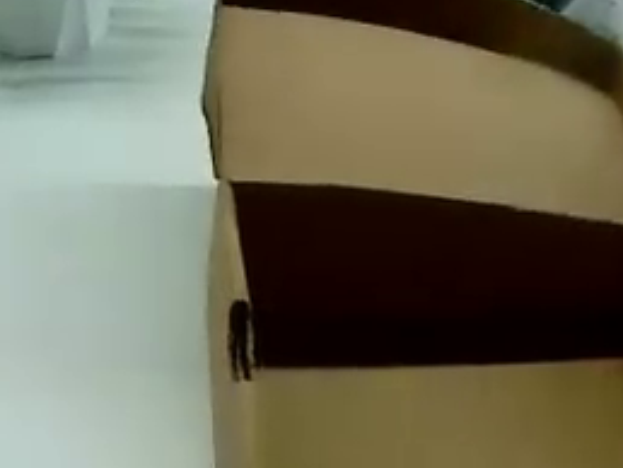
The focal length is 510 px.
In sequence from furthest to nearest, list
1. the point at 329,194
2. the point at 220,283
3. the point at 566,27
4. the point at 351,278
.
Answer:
the point at 566,27 → the point at 351,278 → the point at 329,194 → the point at 220,283

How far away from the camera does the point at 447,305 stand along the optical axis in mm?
255

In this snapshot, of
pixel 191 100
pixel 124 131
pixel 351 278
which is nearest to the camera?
pixel 351 278

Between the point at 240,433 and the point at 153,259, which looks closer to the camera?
the point at 240,433

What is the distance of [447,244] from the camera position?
23.0 centimetres

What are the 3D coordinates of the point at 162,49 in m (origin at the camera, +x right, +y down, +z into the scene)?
(-0.158, -0.207, 0.520)

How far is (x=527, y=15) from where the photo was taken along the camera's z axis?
30.6 cm

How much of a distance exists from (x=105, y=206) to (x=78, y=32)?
278mm

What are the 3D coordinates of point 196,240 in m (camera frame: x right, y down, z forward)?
(-0.069, 0.003, 0.302)

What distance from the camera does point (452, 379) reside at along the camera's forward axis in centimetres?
24.3

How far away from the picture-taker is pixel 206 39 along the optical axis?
0.56 m

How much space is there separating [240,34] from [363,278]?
0.15 meters

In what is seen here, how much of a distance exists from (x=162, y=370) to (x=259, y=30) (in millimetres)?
192

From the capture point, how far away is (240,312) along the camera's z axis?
0.15m

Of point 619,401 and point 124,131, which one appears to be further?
point 124,131

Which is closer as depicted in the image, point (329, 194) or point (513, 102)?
point (329, 194)

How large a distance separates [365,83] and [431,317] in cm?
12.9

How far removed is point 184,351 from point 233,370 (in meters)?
0.11

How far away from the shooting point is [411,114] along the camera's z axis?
0.26 meters

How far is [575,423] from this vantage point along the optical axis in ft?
0.79

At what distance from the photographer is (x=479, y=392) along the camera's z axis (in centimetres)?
24.2

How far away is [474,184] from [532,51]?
0.489ft

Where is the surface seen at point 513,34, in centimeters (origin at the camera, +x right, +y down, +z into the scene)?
(14.0, -14.0, 31.4)
